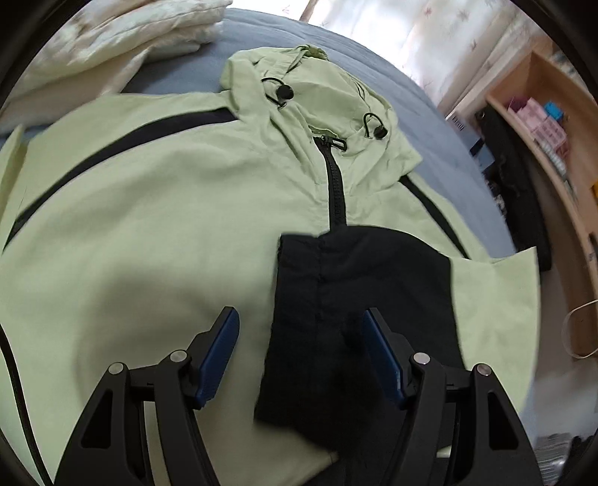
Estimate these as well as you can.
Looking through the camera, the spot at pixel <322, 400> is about 10.0 centimetres away.
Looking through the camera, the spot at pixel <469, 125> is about 74.5 centimetres away.
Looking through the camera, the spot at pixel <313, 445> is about 9.0 centimetres away.
